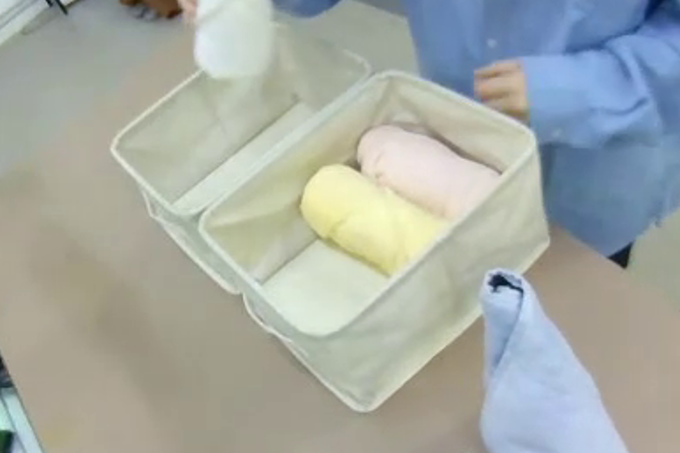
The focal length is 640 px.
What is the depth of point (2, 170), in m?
2.880
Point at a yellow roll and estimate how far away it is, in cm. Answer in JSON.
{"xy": [362, 217], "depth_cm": 64.5}
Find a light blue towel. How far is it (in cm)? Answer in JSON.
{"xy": [550, 434], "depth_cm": 43.1}
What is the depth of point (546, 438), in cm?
43.4
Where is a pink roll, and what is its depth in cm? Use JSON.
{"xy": [416, 166], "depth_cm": 64.1}
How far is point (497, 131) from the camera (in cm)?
56.9
